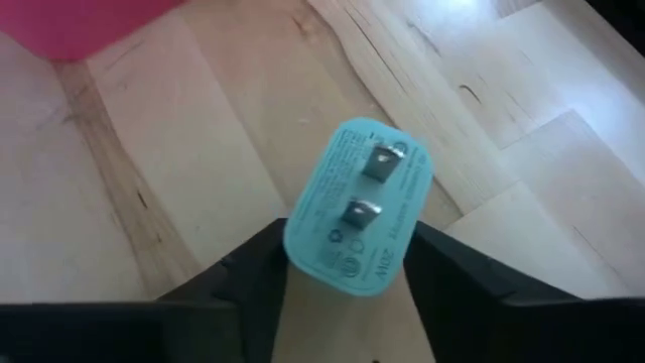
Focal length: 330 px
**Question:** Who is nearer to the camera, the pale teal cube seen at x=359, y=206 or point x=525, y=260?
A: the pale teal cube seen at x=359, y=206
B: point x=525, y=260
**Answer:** A

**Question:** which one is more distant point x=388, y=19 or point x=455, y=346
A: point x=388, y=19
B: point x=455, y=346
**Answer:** A

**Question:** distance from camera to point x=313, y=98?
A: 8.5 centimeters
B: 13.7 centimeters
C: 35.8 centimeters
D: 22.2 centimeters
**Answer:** B

